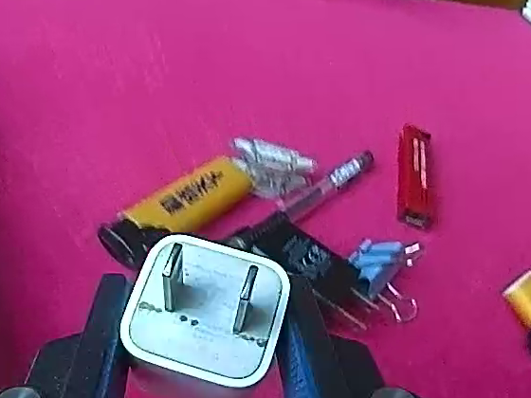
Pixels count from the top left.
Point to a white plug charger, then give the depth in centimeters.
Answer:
(x=206, y=327), 9.8 centimeters
